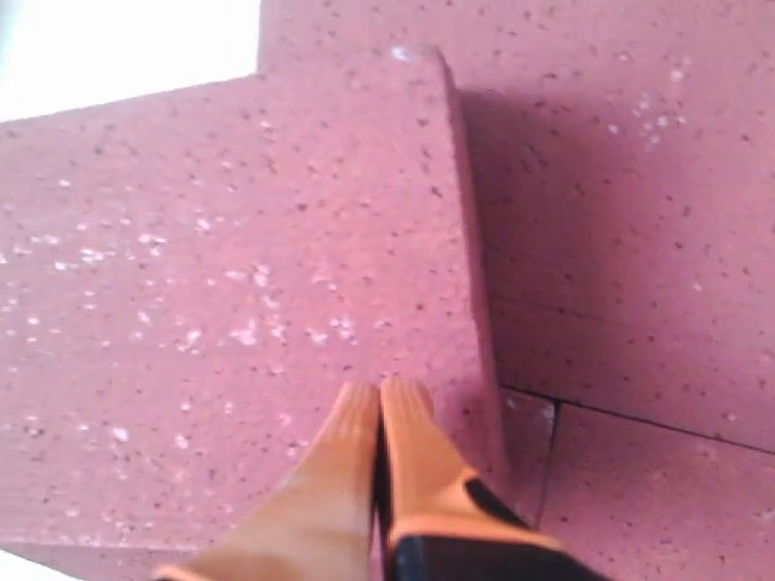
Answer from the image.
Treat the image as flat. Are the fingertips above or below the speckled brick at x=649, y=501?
above

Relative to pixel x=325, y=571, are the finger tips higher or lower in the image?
higher

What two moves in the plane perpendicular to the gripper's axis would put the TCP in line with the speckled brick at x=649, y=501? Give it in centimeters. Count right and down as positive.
[8.1, 6.0]

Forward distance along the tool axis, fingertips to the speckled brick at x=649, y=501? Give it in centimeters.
4.4

